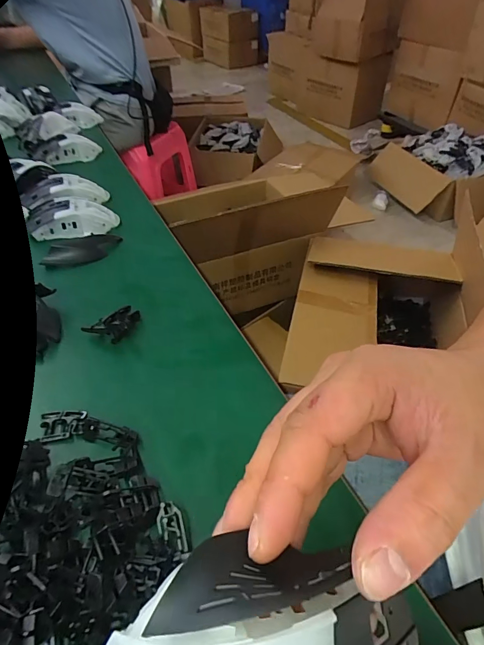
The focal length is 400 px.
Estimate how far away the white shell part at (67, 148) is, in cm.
66.5
